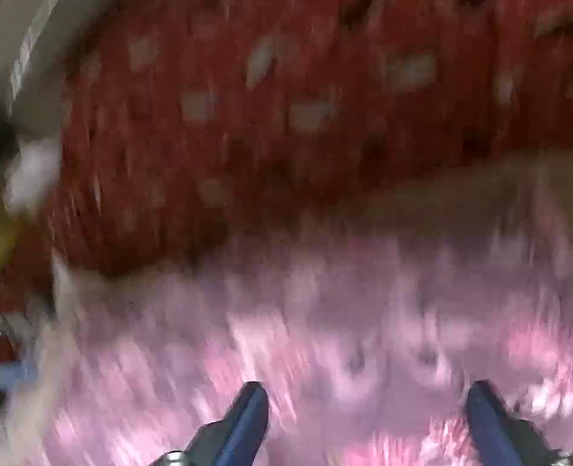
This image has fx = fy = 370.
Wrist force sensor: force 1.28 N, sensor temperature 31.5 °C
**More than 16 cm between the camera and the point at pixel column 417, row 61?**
yes

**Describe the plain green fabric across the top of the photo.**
The fabric across the top isn't plain green; it is dark red with a pale pattern.

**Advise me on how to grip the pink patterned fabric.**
Pinch a loose fold gently and lift slowly so the fabric doesn't snag or tear.

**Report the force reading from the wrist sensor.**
1.28 N

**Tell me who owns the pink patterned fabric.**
I can't tell who owns it from a photo.

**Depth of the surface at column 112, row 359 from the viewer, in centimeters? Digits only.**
25.5

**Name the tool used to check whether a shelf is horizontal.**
A spirit level

